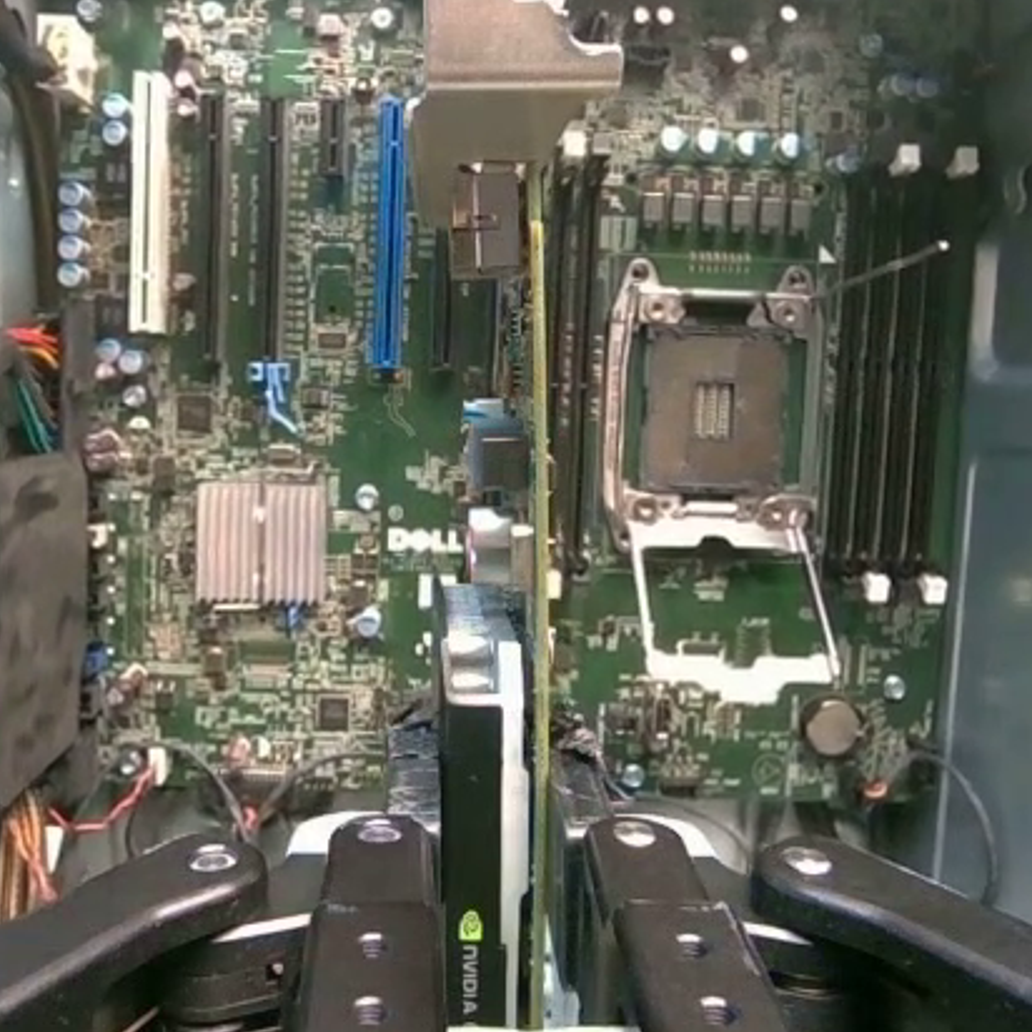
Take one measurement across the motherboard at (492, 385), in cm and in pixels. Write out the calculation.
Actual span: about 31.0 cm
Endpoints: (79, 408), (959, 360)
Span in the image = sqrt((959 - 79)^2 + (408 - 360)^2) = 881 px
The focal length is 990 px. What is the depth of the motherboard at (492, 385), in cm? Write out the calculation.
Depth = focal length * actual span / span in the image = 990 * 31.0 / 881 = 34.8 cm
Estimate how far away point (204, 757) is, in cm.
35.5
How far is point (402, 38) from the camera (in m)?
0.339
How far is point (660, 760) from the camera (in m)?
0.360
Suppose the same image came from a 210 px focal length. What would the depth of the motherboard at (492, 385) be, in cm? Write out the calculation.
Depth = focal length * actual span / span in the image = 210 * 31.0 / 881 = 7.4 cm
